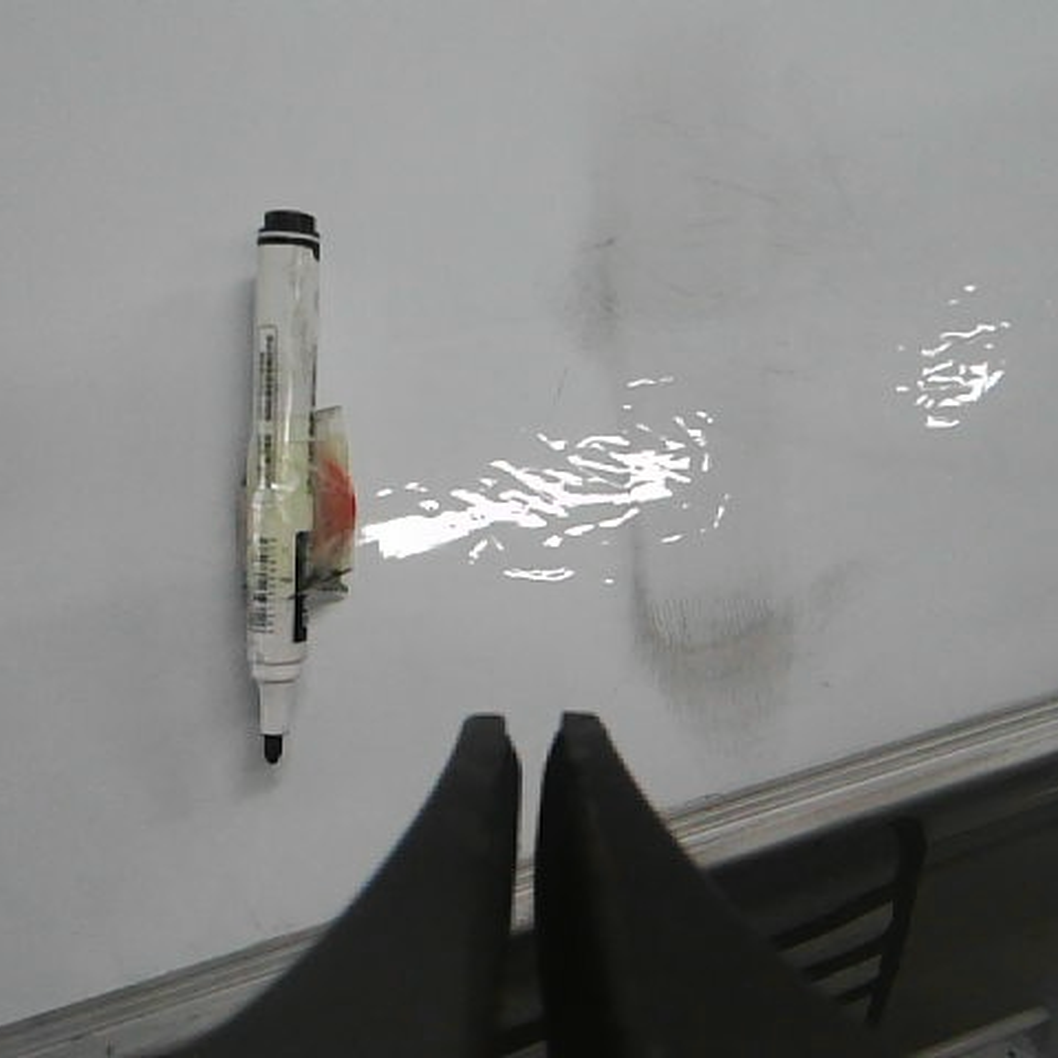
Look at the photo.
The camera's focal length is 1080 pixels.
Edge to edge, how wide is the black-tipped white marker at pixel (283,508)? Answer: 1.6 centimetres
How long is the black-tipped white marker at pixel (283,508), as best you can tell? Answer: 13.6 centimetres
Range to the black-tipped white marker at pixel (283,508)? Answer: 26.9 centimetres
